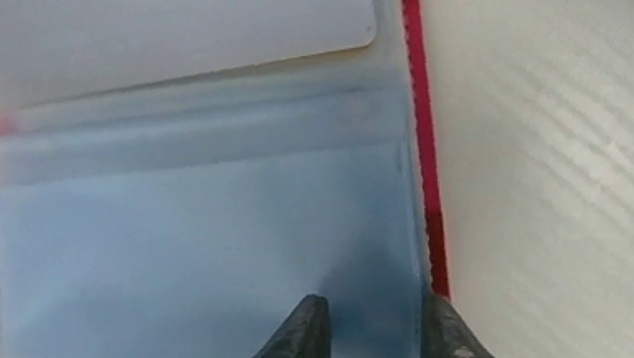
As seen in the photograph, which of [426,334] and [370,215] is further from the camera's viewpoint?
[370,215]

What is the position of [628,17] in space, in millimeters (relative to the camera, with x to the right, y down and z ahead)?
(63, -33, 140)

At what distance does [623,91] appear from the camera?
0.461ft

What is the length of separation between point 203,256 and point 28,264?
0.137ft

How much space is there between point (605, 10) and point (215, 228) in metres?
0.092

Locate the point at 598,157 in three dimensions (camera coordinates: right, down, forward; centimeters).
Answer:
(5.8, -0.4, 14.2)

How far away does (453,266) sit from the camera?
0.149 meters

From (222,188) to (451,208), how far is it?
0.160 feet

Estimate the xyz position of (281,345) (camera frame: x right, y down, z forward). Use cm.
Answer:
(-0.5, 2.6, 11.2)

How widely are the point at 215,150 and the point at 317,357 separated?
59 millimetres

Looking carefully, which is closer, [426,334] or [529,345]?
[426,334]

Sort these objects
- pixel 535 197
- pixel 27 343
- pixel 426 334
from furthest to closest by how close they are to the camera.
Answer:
1. pixel 27 343
2. pixel 535 197
3. pixel 426 334

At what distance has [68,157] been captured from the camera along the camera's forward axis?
0.164 m

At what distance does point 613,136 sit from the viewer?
0.141 metres

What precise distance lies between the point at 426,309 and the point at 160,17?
0.275ft

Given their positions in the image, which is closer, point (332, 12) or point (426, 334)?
point (426, 334)

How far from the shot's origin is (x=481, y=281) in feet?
0.485

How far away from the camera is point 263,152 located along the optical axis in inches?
6.02

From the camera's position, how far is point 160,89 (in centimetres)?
15.9

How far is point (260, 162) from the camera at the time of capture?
0.153m

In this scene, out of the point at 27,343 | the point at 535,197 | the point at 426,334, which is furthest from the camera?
the point at 27,343

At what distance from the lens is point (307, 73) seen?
0.496 ft

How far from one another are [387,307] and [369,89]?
0.045 metres
